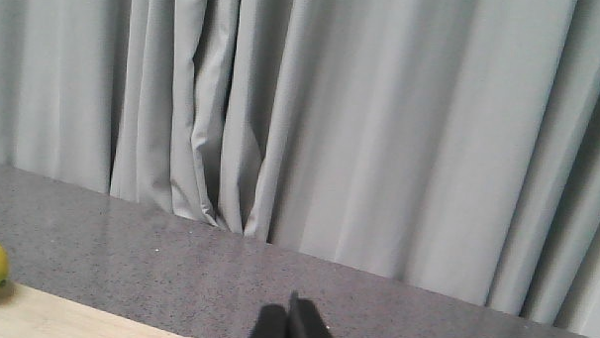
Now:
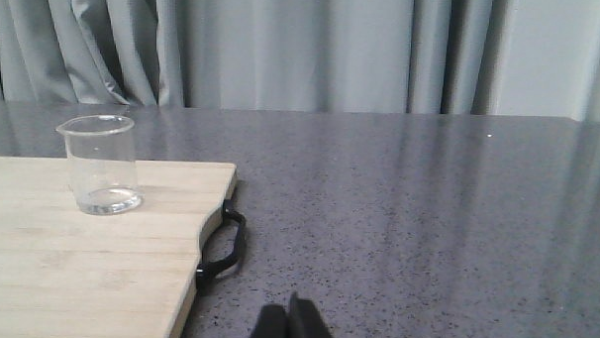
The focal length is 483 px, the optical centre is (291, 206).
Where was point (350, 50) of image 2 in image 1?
[440, 231]
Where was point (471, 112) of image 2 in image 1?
[555, 323]
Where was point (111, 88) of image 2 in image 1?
[205, 210]
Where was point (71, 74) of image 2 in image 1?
[174, 187]
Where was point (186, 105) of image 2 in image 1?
[268, 240]
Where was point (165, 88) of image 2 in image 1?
[254, 221]
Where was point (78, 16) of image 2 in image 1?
[194, 147]
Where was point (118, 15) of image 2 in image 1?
[229, 153]
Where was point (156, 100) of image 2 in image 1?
[243, 229]
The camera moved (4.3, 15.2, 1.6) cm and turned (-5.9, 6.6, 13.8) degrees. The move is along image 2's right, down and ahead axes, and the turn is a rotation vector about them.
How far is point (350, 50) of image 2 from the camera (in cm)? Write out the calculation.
Match in image 1: (440, 231)
Lens distortion: small
Corrected for the turn = (440, 231) rotated by (5.9, -6.6, -13.8) degrees = (377, 153)
Shift in y = 153 - 50 = 103 px
Pixels from centre = 153 - 206 = -53 px
Depth = (focal length * move down - pixels from centre * move ahead) / shift = (483 * 15.2 - (-53) * 1.6) / 103 = (7341.6 - (-84.8)) / 103 = 7426.4 / 103 = 72.1 cm
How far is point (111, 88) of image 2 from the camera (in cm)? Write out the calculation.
Match in image 1: (205, 210)
Lens distortion: small
Corrected for the turn = (205, 210) rotated by (5.9, -6.6, -13.8) degrees = (144, 188)
Shift in y = 188 - 88 = 100 px
Pixels from centre = 188 - 206 = -18 px
Depth = (focal length * move down - pixels from centre * move ahead) / shift = (483 * 15.2 - (-18) * 1.6) / 100 = (7341.6 - (-28.8)) / 100 = 7370.4 / 100 = 73.7 cm
